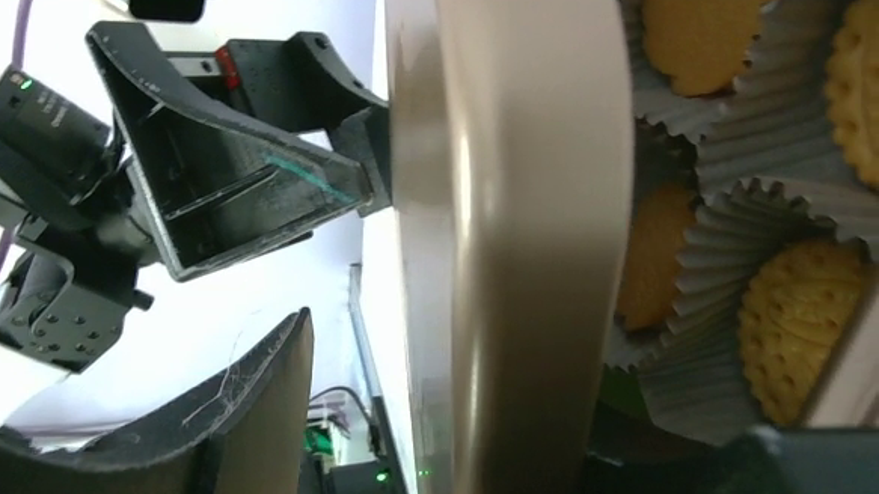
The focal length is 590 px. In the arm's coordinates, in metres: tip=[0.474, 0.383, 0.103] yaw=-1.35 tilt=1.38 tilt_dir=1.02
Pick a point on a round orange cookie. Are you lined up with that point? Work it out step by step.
Round orange cookie: at (662, 216)
Where the gripper would land if lowered straight down: (618, 308)
Gap right in the picture ≈ 0.012 m
Gap up in the picture ≈ 0.027 m
Picture right, in the arm's axes = (cos(yaw), sin(yaw)) = (cos(-1.35), sin(-1.35)) = (0.219, -0.976)
Picture up, in the arm's axes = (-sin(yaw), cos(yaw)) = (0.976, 0.219)
Move = gap right × picture right + gap up × picture up = 0.012 × (0.219, -0.976) + 0.027 × (0.976, 0.219) = (0.029, -0.006) m
Target = tip + move = (0.474, 0.383) + (0.029, -0.006) = (0.503, 0.377) m
Distance to move = √(0.029² + (-0.006)²) = 0.030 m
Lined up (within 0.02 m)? 0.030 ≥ 0.02, so no
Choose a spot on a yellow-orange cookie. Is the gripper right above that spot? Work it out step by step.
Yellow-orange cookie: at (799, 301)
Where the gripper would land if lowered straight down: (618, 308)
Gap right in the picture ≈ 0.055 m
Gap up in the picture ≈ 0.013 m
Picture right, in the arm's axes = (cos(yaw), sin(yaw)) = (cos(-1.35), sin(-1.35)) = (0.219, -0.976)
Picture up, in the arm's axes = (-sin(yaw), cos(yaw)) = (0.976, 0.219)
Move = gap right × picture right + gap up × picture up = 0.055 × (0.219, -0.976) + 0.013 × (0.976, 0.219) = (0.025, -0.051) m
Target = tip + move = (0.474, 0.383) + (0.025, -0.051) = (0.499, 0.332) m
Distance to move = √(0.025² + (-0.051)²) = 0.057 m
Lined up (within 0.02 m)? 0.057 ≥ 0.02, so no
